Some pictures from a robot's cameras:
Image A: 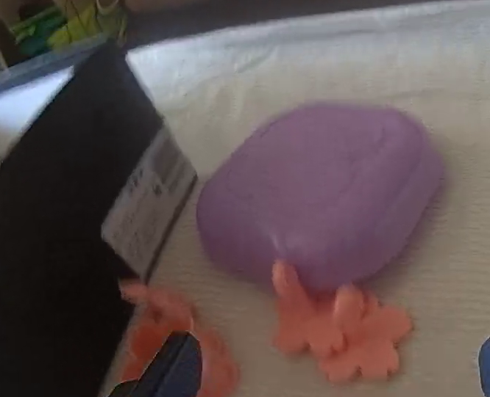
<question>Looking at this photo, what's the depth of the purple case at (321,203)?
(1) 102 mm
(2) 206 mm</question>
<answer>(2) 206 mm</answer>
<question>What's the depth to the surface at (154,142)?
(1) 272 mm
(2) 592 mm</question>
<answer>(1) 272 mm</answer>
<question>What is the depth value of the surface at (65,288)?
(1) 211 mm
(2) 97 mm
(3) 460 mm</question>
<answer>(1) 211 mm</answer>
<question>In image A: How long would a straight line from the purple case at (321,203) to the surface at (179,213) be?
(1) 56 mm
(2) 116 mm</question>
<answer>(2) 116 mm</answer>
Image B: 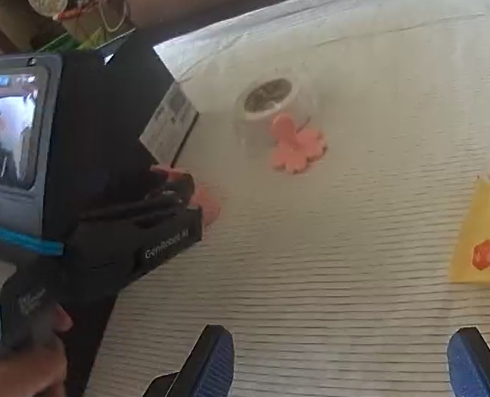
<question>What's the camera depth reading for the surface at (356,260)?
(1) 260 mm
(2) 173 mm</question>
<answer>(1) 260 mm</answer>
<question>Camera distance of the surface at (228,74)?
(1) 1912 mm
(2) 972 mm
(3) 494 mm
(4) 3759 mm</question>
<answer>(3) 494 mm</answer>
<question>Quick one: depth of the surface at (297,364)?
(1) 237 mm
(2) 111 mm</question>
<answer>(1) 237 mm</answer>
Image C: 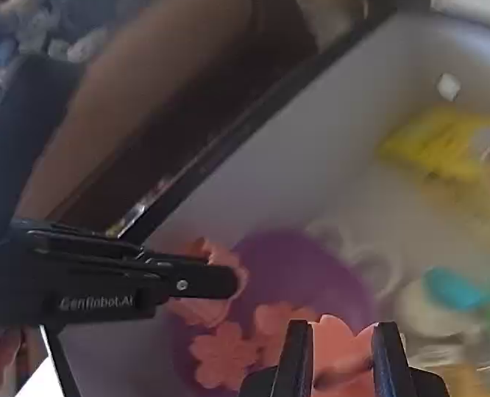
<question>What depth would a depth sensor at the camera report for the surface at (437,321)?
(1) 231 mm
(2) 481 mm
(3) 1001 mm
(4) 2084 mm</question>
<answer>(1) 231 mm</answer>
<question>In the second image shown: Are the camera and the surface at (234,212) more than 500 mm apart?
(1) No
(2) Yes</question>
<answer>(1) No</answer>
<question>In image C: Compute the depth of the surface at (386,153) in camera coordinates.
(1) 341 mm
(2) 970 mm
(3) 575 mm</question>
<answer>(1) 341 mm</answer>
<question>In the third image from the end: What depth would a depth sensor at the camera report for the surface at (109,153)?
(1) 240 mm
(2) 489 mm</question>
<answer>(1) 240 mm</answer>
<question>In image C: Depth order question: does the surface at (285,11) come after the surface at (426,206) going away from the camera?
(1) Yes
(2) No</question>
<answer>(1) Yes</answer>
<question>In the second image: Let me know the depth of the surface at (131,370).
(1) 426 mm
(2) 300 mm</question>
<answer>(2) 300 mm</answer>
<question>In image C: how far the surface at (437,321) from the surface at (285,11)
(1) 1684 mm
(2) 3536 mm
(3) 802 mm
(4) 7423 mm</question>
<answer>(3) 802 mm</answer>
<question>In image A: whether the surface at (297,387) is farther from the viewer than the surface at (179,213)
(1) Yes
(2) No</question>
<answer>(2) No</answer>
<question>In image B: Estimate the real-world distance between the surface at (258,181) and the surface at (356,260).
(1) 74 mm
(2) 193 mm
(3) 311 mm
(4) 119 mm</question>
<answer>(4) 119 mm</answer>
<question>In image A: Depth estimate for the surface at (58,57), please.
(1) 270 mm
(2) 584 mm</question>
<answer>(1) 270 mm</answer>
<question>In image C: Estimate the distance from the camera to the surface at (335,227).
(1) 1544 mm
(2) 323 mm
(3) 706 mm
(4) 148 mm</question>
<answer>(2) 323 mm</answer>
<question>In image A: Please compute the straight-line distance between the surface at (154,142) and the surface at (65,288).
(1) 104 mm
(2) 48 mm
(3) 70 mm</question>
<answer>(1) 104 mm</answer>
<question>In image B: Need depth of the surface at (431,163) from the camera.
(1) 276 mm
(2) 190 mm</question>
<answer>(1) 276 mm</answer>
